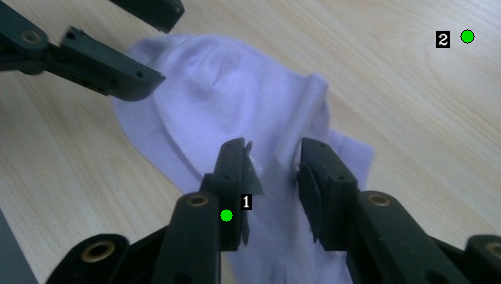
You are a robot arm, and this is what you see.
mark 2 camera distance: 6.5 inches
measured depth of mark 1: 2.8 inches
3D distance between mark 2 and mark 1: 7.7 inches
